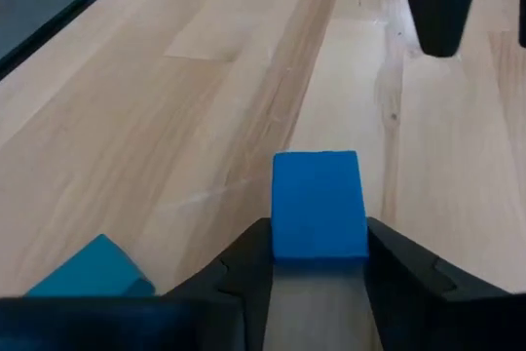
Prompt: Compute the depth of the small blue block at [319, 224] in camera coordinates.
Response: Maybe 0.095 meters.

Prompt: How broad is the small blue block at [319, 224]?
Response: That'd be about 0.028 meters.

